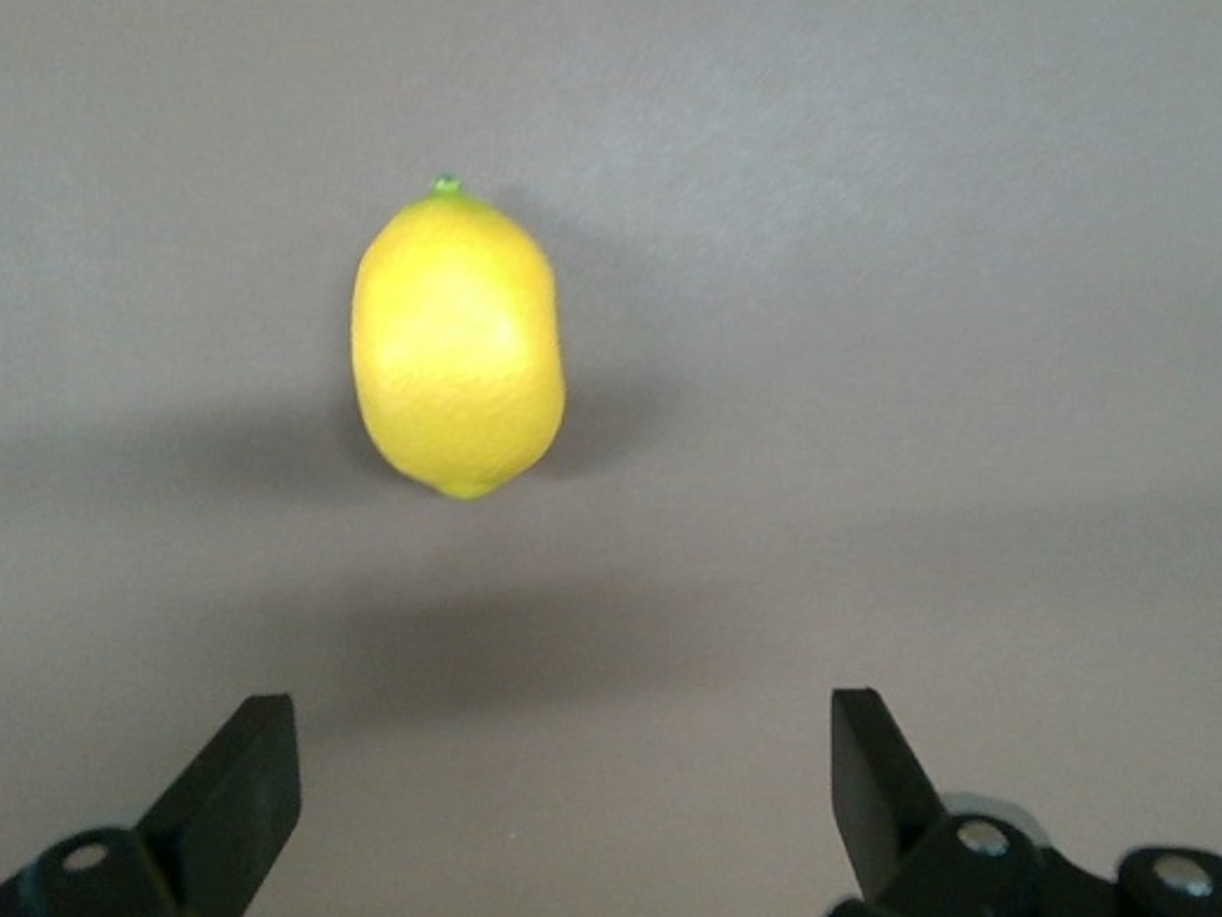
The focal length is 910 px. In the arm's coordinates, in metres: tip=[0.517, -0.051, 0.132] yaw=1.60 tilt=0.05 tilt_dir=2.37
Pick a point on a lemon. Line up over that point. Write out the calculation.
Lemon: at (457, 292)
Where the gripper would land: (575, 519)
Error right in the image: about -0.029 m
Error up in the image: about 0.075 m
Image right, in the arm's axes = (cos(yaw), sin(yaw)) = (cos(1.60), sin(1.60)) = (-0.029, 1.000)
Image up, in the arm's axes = (-sin(yaw), cos(yaw)) = (-1.000, -0.029)
Move = error right * image right + error up * image up = -0.029 * (-0.029, 1.000) + 0.075 * (-1.000, -0.029) = (-0.074, -0.031) m
New position = tip + move = (0.517, -0.051) + (-0.074, -0.031) = (0.443, -0.082) m
Distance to move = sqrt((-0.074)^2 + (-0.031)^2) = 0.080 m
Lined up already (within 0.02 m)? 0.080 >= 0.02, so no
